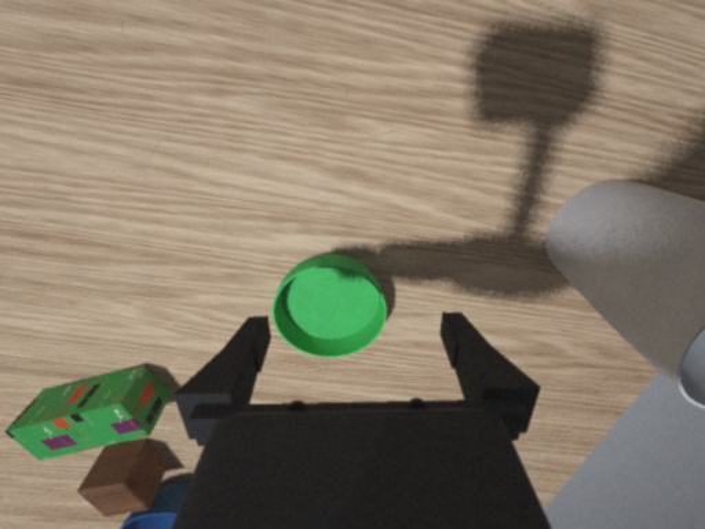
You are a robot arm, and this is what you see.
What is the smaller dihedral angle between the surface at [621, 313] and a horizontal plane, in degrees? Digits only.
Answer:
89
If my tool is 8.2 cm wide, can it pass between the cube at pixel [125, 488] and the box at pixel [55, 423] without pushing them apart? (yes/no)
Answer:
No.
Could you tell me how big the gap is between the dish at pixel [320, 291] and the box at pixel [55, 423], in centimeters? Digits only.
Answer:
11.4
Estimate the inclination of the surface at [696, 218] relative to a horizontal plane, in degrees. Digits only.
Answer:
89
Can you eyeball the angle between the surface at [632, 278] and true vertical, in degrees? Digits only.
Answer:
1
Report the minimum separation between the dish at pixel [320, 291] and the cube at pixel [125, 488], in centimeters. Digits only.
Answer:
18.1
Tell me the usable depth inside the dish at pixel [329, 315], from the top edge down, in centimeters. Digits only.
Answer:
1.6
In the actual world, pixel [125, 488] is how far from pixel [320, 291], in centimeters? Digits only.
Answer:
22.4
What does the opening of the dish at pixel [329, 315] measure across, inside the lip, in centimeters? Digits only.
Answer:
6.9
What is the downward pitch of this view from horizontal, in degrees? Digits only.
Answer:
61
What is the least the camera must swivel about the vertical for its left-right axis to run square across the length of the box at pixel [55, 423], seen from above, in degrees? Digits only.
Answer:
77
